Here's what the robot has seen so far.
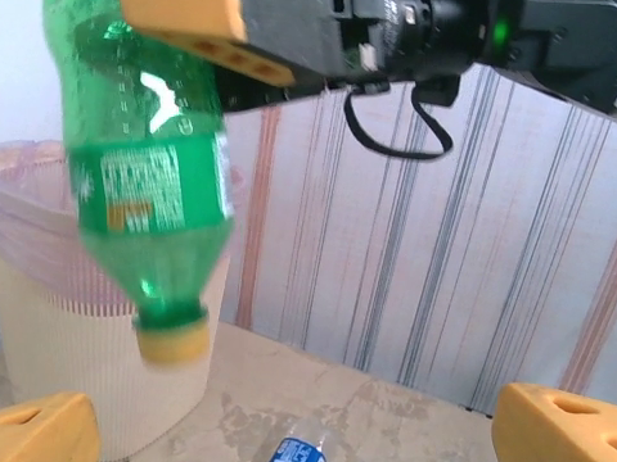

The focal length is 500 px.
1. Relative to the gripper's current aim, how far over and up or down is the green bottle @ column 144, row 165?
The end effector points straight at the green bottle @ column 144, row 165 after shifting 5.1 centimetres left and 1.4 centimetres up.
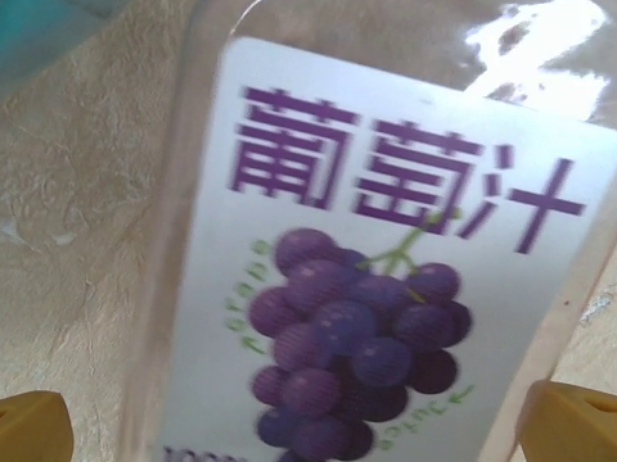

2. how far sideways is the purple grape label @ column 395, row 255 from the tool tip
The lateral offset of the purple grape label @ column 395, row 255 from the gripper fingertips is 1.4 centimetres right.
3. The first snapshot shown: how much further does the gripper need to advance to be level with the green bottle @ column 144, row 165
Depth-wise, along the approach, the green bottle @ column 144, row 165 lies in front of the fingers by 9.6 centimetres.
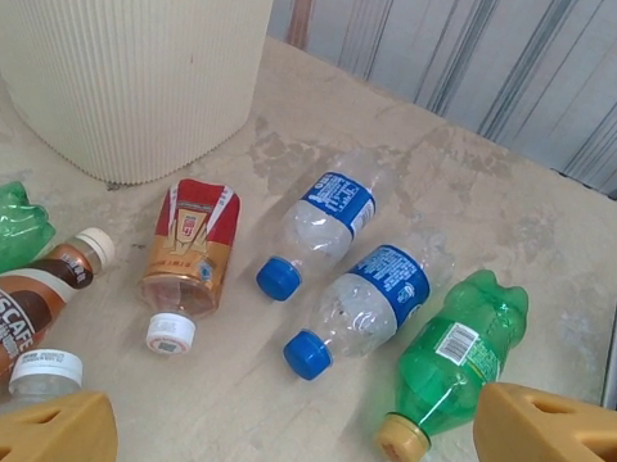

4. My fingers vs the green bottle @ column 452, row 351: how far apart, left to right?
Compared with the fingertips, the green bottle @ column 452, row 351 sits off to the side by 10.6 centimetres right.
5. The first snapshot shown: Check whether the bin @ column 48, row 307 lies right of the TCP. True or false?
false
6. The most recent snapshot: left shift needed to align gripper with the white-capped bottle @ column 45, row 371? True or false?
true
